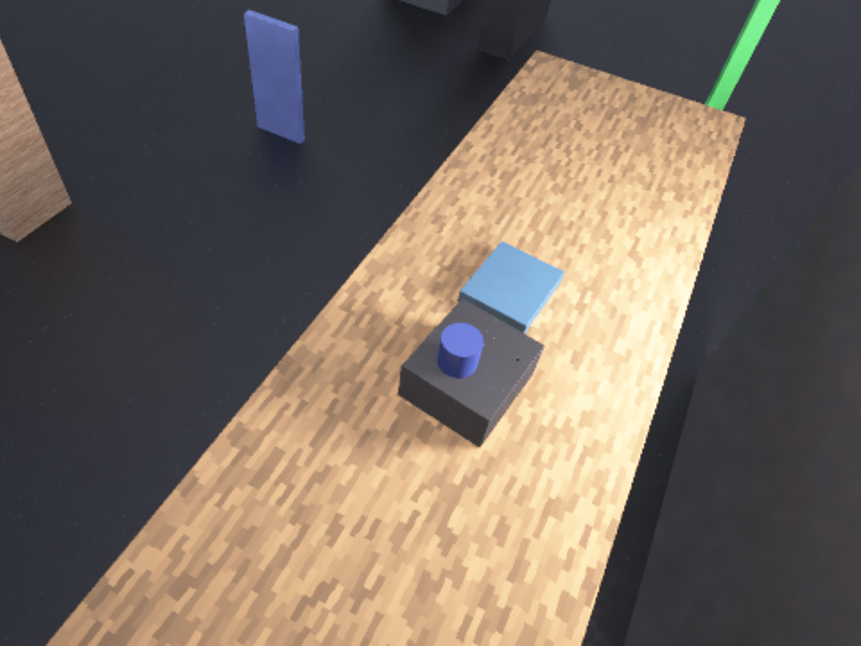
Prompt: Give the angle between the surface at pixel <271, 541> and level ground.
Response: 0 deg

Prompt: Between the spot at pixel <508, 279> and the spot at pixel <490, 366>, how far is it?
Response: 21.8 cm

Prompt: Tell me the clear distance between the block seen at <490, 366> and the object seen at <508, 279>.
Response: 5.0 cm

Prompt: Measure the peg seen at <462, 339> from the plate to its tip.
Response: 4.9 cm

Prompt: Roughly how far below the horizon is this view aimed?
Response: 51 deg

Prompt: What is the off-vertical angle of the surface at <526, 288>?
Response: 90 deg

